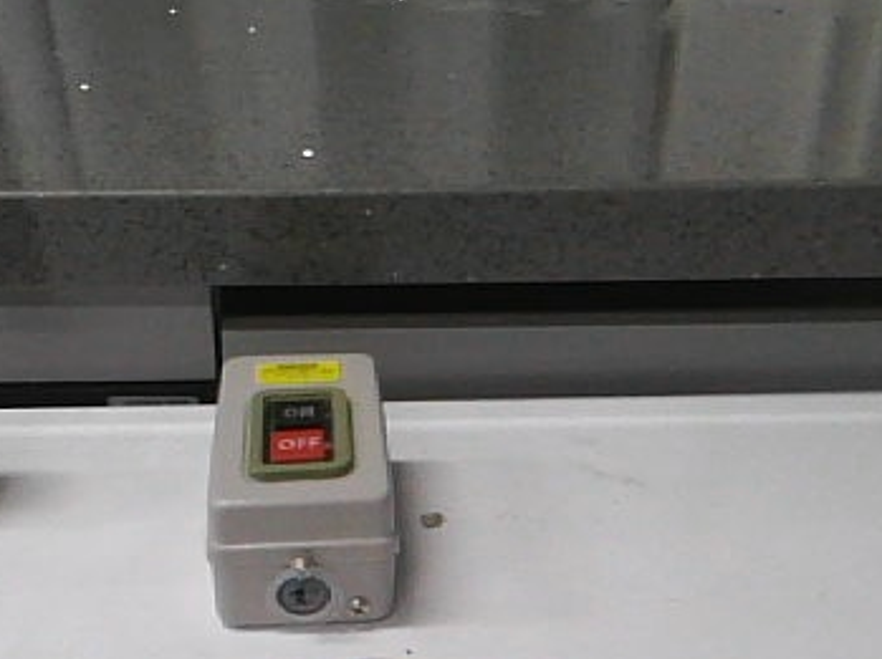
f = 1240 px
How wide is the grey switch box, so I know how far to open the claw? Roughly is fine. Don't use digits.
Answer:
Six centimetres.
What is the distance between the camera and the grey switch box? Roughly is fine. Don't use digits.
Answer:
Thirty-seven centimetres.
